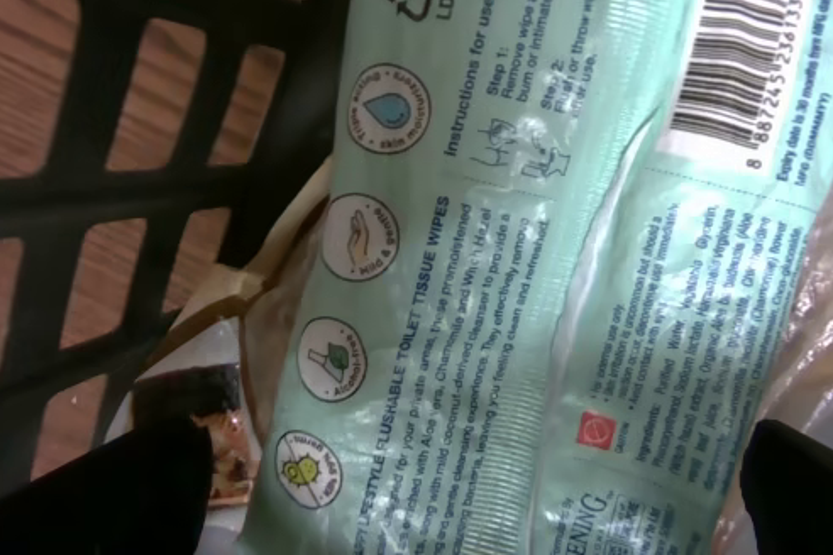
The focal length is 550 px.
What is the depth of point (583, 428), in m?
0.080
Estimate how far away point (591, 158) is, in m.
0.076
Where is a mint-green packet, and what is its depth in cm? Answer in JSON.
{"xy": [601, 92], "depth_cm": 7.5}
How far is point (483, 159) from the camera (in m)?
0.075
